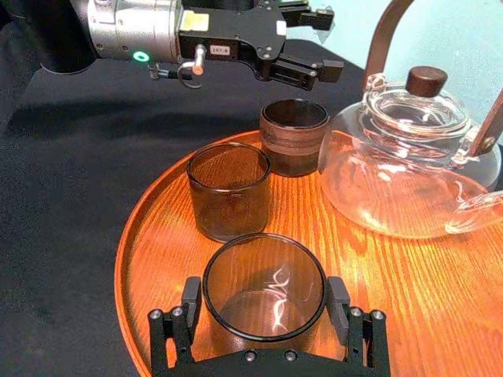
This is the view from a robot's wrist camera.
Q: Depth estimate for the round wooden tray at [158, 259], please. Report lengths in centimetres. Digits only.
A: 24.7
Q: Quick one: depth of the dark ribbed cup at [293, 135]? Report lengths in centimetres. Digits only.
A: 29.6
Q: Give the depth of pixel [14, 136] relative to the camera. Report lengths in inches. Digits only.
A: 16.1
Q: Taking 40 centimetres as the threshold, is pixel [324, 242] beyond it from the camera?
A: nope
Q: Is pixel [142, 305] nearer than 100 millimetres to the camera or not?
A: nope
